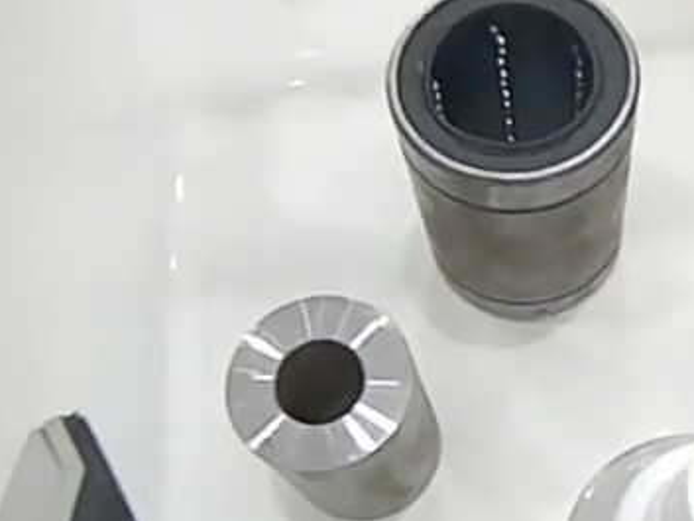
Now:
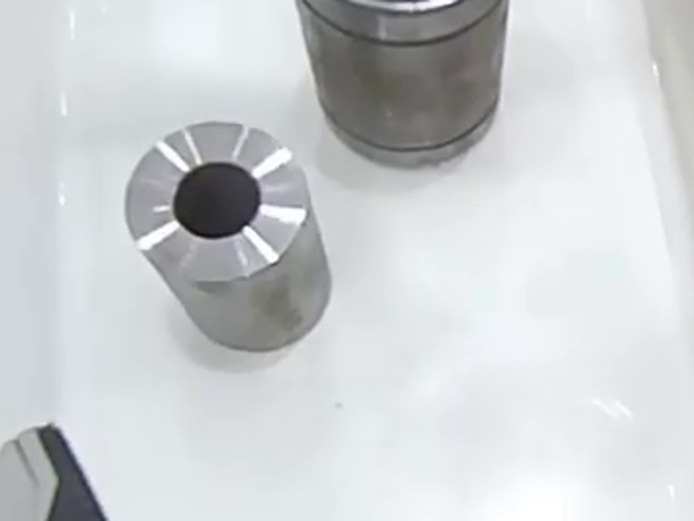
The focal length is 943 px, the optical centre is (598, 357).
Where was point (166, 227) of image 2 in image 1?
[266, 419]
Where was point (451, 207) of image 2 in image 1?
[569, 359]
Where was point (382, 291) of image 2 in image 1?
[494, 452]
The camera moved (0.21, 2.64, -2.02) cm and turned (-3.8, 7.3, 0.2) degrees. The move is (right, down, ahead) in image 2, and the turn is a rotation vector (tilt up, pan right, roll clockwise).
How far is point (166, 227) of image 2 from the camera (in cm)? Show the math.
In image 1: (266, 419)
Lens distortion: small
Corrected for the turn = (266, 419) rotated by (3.8, -7.3, -0.2) degrees = (125, 359)
Disparity in y = 359 - 227 = 132 px
Pixels from centre = 359 - 357 = 2 px
Depth = (focal length × move down - pixels from centre × move ahead) / disparity = (943 × 2.64 - 2 × (-2.02)) / 132 = (2489.52 - (-4.04)) / 132 = 2493.56 / 132 = 18.9 cm
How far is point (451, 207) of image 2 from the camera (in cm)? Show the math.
In image 1: (569, 359)
Lens distortion: small
Corrected for the turn = (569, 359) rotated by (3.8, -7.3, -0.2) degrees = (447, 296)
Disparity in y = 296 - 207 = 89 px
Pixels from centre = 296 - 357 = -61 px
Depth = (focal length × move down - pixels from centre × move ahead) / disparity = (943 × 2.64 - (-61) × (-2.02)) / 89 = (2489.52 - 123.22) / 89 = 2366.3 / 89 = 26.6 cm
